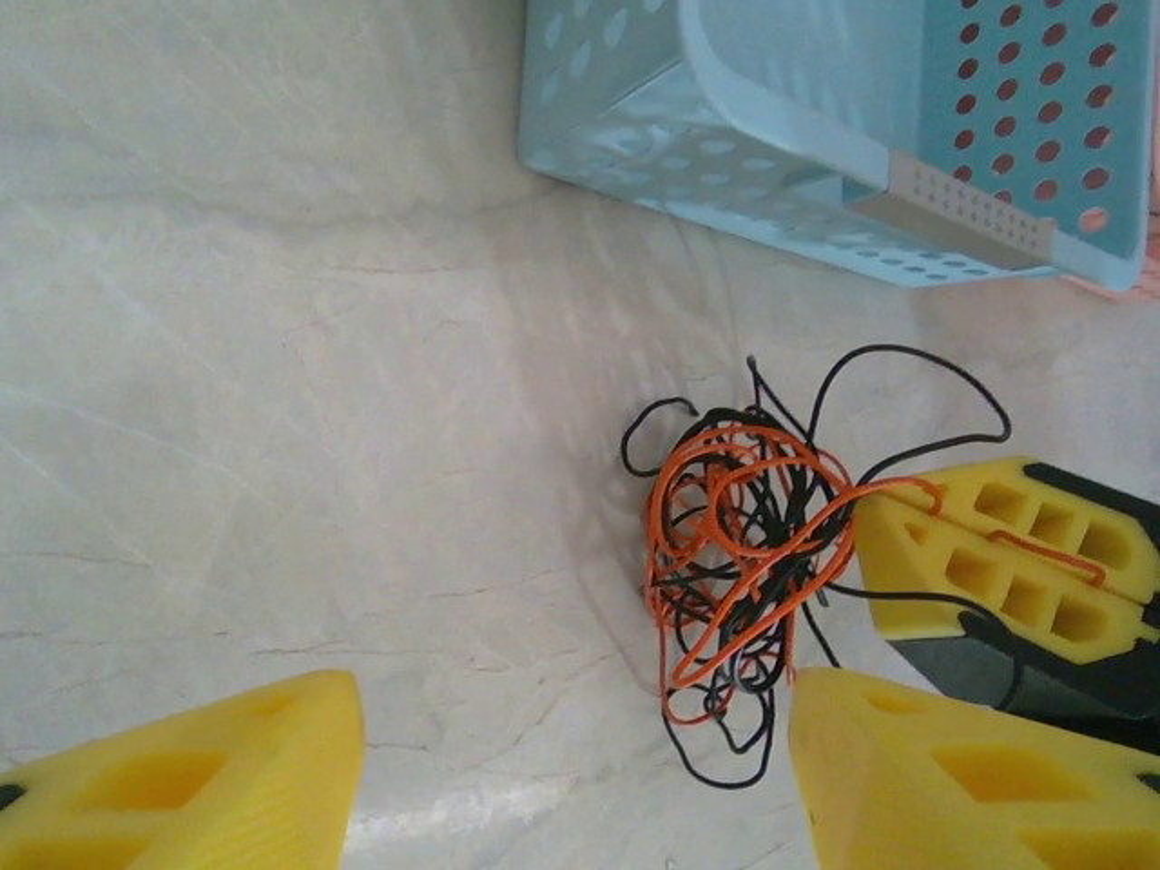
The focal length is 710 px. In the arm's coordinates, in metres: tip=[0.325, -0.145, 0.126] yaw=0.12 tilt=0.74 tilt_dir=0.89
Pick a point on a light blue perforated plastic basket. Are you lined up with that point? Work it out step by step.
Light blue perforated plastic basket: pixel (883, 182)
Where the gripper would land if it went straight down: (342, 589)
Offset right in the picture ≈ 0.096 m
Offset up in the picture ≈ 0.096 m
Picture right, in the arm's axes = (cos(yaw), sin(yaw)) = (cos(0.12), sin(0.12)) = (0.993, 0.120)
Picture up, in the arm's axes = (-sin(yaw), cos(yaw)) = (-0.120, 0.993)
Move = offset right × picture right + offset up × picture up = 0.096 × (0.993, 0.120) + 0.096 × (-0.120, 0.993) = (0.084, 0.107) m
Target = tip + move = (0.325, -0.145) + (0.084, 0.107) = (0.409, -0.038) m
Distance to move = √(0.084² + 0.107²) = 0.136 m
Lined up (within 0.02 m)? 0.136 ≥ 0.02, so no
